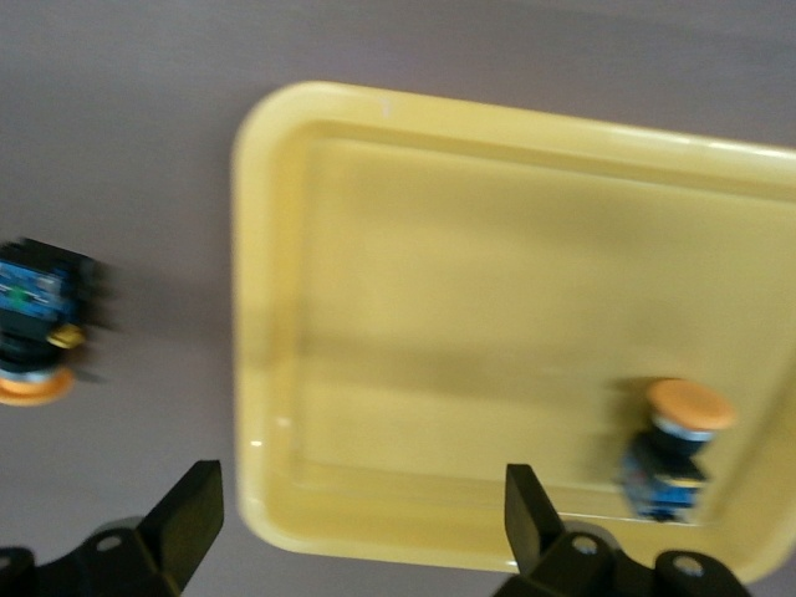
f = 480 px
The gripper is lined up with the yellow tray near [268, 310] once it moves 5.2 centimetres left and 4.7 centimetres up.
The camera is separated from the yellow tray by 22.9 centimetres.
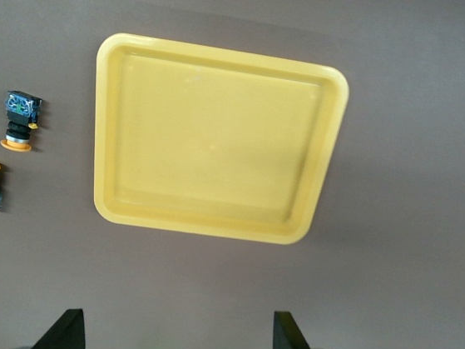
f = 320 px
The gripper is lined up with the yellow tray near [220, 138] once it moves 3.7 centimetres right and 11.5 centimetres up.
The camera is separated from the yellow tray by 47.6 centimetres.
